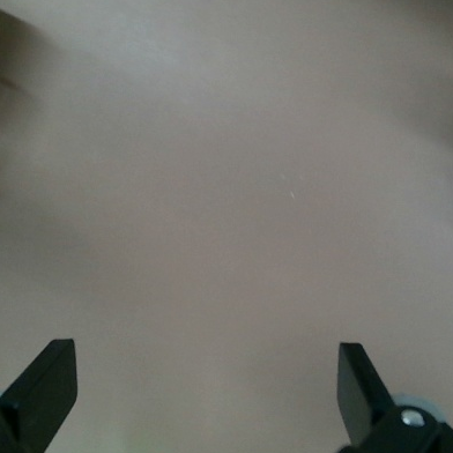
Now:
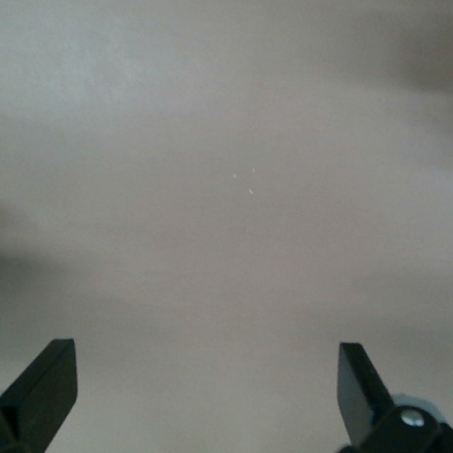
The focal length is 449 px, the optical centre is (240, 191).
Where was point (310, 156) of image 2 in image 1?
[353, 181]
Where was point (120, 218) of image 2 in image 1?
[168, 181]
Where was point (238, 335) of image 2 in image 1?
[237, 319]
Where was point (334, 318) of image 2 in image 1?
[327, 330]
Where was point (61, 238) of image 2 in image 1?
[109, 181]
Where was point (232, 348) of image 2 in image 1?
[228, 329]
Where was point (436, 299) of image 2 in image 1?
[421, 343]
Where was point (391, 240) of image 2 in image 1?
[399, 278]
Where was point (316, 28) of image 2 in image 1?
[395, 73]
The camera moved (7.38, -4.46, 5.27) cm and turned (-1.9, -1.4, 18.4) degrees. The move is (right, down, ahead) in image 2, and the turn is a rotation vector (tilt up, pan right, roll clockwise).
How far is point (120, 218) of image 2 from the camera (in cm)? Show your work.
Match in image 1: (168, 181)
Lens distortion: small
Corrected for the turn = (168, 181) rotated by (1.9, 1.4, -18.4) degrees = (177, 188)
Parallax in x = 177 - 120 = 57 px
Pixels from centre = 177 - 240 = -63 px
Depth = (focal length * move right - pixels from centre * move ahead) / parallax = (449 * 7.38 - (-63) * 5.27) / 57 = (3313.62 - (-332.01)) / 57 = 3645.63 / 57 = 64.0 cm
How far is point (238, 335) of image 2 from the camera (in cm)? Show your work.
Match in image 1: (237, 319)
Lens distortion: small
Corrected for the turn = (237, 319) rotated by (1.9, 1.4, -18.4) degrees = (286, 296)
Parallax in x = 286 - 238 = 48 px
Pixels from centre = 286 - 240 = 46 px
Depth = (focal length * move right - pixels from centre * move ahead) / parallax = (449 * 7.38 - 46 * 5.27) / 48 = (3313.62 - 242.42) / 48 = 3071.2 / 48 = 64.0 cm
